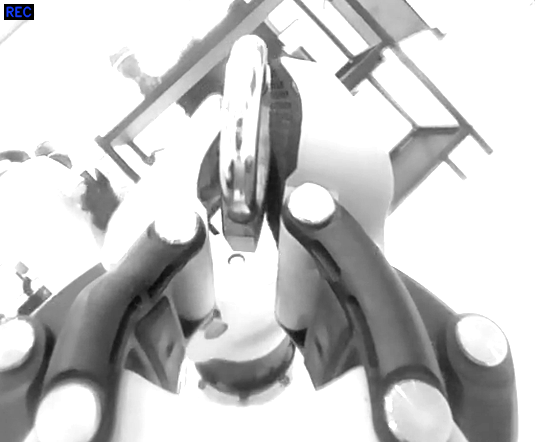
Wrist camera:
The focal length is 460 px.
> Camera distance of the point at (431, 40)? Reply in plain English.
I'd say 3.85 metres.
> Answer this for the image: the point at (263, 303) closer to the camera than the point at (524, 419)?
yes
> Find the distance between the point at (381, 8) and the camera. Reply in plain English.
It's about 3.95 metres away.
